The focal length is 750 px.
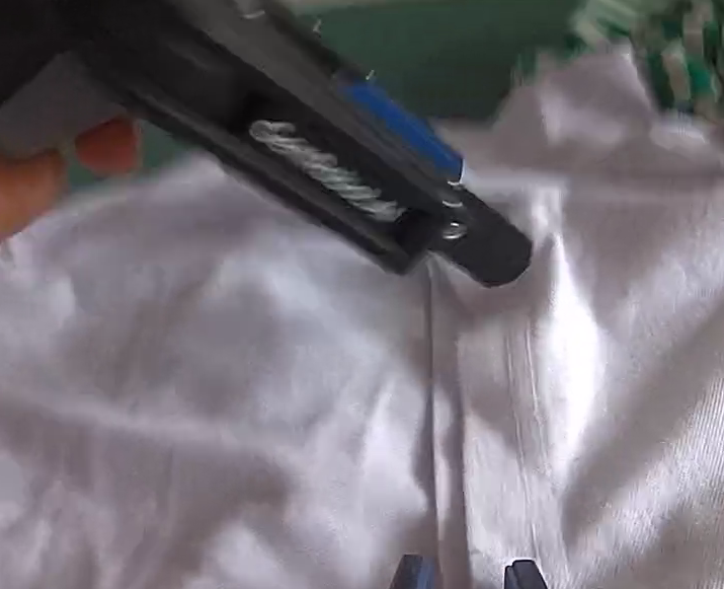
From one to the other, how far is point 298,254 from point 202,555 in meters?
0.12

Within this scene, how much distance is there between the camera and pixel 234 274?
26.7 cm

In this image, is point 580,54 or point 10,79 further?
point 580,54

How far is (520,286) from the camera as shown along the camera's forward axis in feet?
0.79

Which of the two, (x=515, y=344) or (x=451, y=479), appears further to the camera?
(x=515, y=344)

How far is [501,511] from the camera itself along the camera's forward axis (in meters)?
0.17

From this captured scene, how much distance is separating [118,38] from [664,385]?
16.5 centimetres

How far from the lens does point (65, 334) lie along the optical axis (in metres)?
0.28

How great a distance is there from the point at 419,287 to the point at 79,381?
123 mm

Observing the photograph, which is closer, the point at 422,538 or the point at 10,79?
the point at 10,79

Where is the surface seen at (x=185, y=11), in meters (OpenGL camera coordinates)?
(-0.027, 0.043, -0.107)

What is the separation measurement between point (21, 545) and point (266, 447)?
0.266 feet

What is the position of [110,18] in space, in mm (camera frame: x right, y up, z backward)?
(-40, 44, -108)

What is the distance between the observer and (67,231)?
1.065ft

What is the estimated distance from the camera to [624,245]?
243mm

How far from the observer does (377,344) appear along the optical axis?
231 millimetres

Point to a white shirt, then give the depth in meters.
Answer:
(225,389), 0.221 meters

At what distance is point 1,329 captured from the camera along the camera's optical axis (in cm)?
29.6
